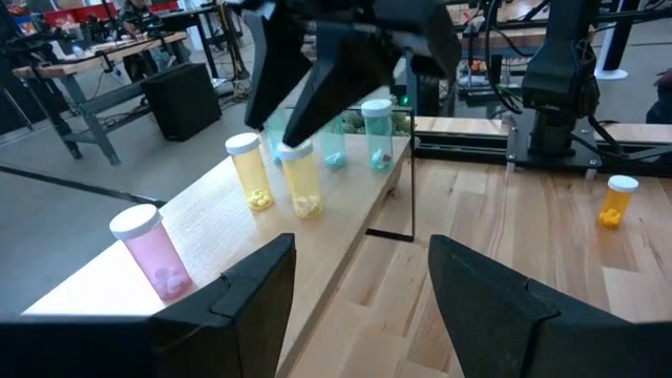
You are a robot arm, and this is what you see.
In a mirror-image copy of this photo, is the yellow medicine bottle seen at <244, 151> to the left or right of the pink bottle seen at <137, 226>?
Left
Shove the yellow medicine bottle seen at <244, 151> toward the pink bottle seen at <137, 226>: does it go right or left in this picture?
Left
